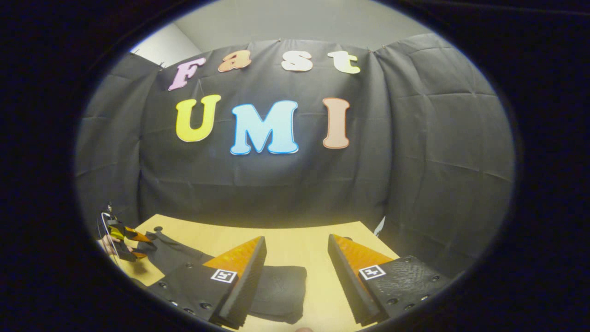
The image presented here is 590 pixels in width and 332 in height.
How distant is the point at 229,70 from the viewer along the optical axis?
2.061 ft

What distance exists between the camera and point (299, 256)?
44.6cm

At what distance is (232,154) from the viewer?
2.259ft

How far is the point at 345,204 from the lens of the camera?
81.1 centimetres

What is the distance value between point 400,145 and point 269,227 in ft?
3.034

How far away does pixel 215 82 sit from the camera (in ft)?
2.064

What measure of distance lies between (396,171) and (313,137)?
1.783ft

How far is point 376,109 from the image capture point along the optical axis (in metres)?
0.733

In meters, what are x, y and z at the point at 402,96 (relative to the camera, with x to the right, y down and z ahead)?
(0.665, -0.518, 0.623)

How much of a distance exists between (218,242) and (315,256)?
0.389 m

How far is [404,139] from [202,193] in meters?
1.193

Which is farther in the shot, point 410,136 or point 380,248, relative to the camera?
point 410,136

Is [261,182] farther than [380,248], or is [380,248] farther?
[261,182]

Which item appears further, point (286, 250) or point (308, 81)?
point (308, 81)

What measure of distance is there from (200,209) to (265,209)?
399 millimetres

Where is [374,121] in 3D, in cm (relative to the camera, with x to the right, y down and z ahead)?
(46.9, -32.5, 74.4)

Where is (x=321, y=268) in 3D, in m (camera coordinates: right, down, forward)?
(0.082, 0.357, 0.371)

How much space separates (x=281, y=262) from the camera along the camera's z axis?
404 millimetres

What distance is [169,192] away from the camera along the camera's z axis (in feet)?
2.187

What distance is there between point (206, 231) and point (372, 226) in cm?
99.4

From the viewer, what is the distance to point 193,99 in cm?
62.6
